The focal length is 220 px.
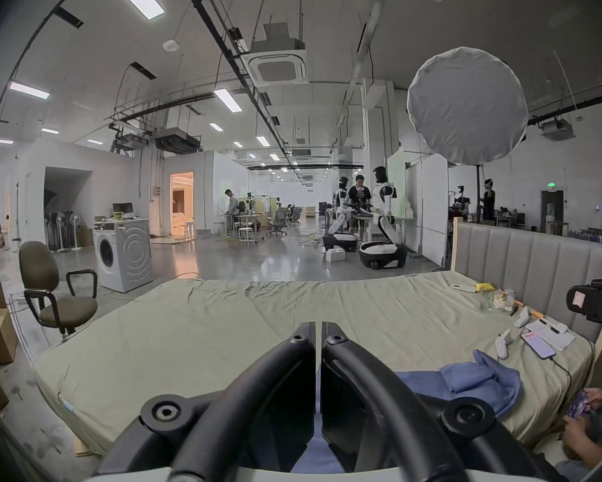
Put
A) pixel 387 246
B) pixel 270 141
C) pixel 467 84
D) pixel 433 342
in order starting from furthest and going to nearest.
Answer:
pixel 270 141, pixel 387 246, pixel 467 84, pixel 433 342

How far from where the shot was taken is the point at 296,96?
6.50 m

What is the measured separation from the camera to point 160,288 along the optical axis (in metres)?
1.14

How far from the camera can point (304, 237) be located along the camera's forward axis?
244.00 inches

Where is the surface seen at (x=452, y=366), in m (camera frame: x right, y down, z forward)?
(0.422, 0.370, 0.449)

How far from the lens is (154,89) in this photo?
4.87 meters

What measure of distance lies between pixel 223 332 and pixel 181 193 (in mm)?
7587

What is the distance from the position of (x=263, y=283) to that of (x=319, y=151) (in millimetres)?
7403

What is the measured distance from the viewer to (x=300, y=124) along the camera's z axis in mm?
7542

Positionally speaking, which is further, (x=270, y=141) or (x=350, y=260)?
(x=270, y=141)

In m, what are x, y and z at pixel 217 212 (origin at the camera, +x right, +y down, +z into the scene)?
(-2.847, -0.938, 7.042)

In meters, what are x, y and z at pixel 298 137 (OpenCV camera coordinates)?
(-0.159, -3.975, 7.681)

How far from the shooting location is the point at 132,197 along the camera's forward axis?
5.92m

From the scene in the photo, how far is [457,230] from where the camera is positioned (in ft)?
4.01

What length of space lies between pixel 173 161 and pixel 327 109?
5.94m

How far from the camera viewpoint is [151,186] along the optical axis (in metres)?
6.22

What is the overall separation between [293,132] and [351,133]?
2219mm

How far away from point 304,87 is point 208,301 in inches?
289.86

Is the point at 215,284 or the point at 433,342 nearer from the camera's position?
the point at 433,342

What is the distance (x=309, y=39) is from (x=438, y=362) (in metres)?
6.24

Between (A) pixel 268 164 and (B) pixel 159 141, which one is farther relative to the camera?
(A) pixel 268 164

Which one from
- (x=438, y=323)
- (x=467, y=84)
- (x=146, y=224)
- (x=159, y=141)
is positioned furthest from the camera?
(x=159, y=141)

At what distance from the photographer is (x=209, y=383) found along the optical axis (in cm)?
46.9
